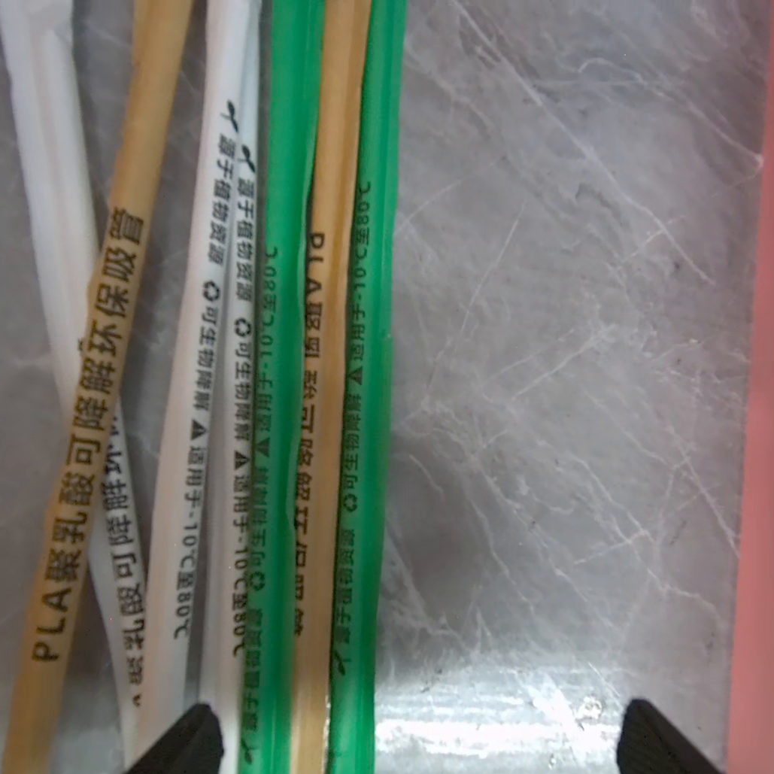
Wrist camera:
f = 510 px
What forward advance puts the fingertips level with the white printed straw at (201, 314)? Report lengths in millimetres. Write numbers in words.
fifty-one millimetres

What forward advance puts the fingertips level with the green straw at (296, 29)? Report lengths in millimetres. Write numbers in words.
eighty-eight millimetres

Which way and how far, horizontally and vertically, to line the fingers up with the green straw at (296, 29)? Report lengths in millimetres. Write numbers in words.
left thirty-one millimetres, then up one hundred sixteen millimetres

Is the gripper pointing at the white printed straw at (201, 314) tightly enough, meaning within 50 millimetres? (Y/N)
N

